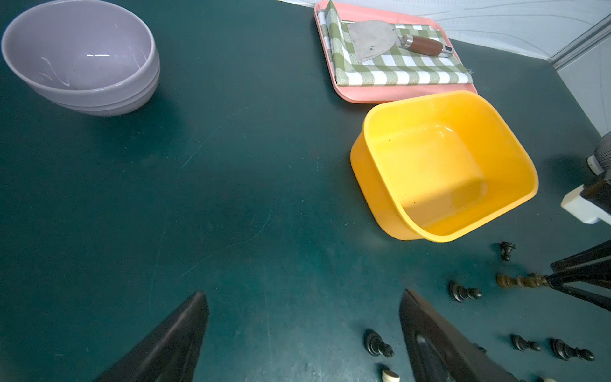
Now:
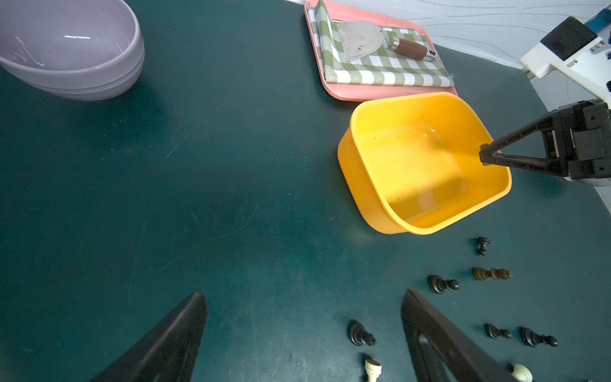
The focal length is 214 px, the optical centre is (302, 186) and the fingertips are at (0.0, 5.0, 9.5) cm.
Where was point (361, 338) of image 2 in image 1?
[378, 348]
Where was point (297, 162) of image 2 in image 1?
[310, 168]
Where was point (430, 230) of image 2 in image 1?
[449, 238]
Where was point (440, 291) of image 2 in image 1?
[461, 300]
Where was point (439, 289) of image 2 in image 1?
[460, 297]
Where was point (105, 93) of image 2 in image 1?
[125, 108]
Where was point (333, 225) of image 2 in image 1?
[346, 232]
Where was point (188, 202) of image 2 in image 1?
[203, 211]
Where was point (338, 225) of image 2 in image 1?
[352, 232]
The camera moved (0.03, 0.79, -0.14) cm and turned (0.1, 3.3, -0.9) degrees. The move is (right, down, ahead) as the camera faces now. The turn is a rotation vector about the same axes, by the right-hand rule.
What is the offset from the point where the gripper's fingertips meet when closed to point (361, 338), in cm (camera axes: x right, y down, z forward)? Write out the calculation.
In image 1: (378, 348)
Lens distortion: small
Without the rotation = (378, 348) rotated by (-0.1, -3.3, 0.9) degrees = (362, 347)
Disparity in y = 347 − 338 = 9 px, too small to triangulate
Depth ≈ 21.8 cm
Right of the camera ≈ 6.0 cm
Down from the camera ≈ 14.5 cm
From the fingertips = (right, down, depth) − fingertips = (6.0, 14.5, 21.8) − (0.0, 5.0, 9.5) = (6.0, 9.5, 12.3) cm
Would closing now pinch that exact spot? no
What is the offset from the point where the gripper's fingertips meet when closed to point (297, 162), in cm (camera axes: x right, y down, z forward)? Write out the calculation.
In image 1: (310, 168)
Lens distortion: small
Without the rotation = (310, 168) rotated by (-0.1, -3.3, 0.9) degrees = (298, 168)
Disparity in y = 168 − 162 = 6 px, too small to triangulate
Depth ≈ 28.0 cm
Right of the camera ≈ -0.7 cm
Down from the camera ≈ -2.9 cm
From the fingertips = (right, down, depth) − fingertips = (-0.7, -2.9, 28.0) − (0.0, 5.0, 9.5) = (-0.7, -7.9, 18.5) cm
Would closing now pinch that exact spot? no
